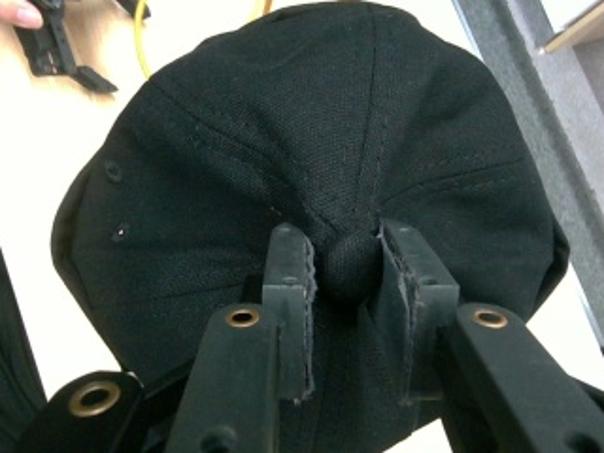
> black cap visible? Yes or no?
yes
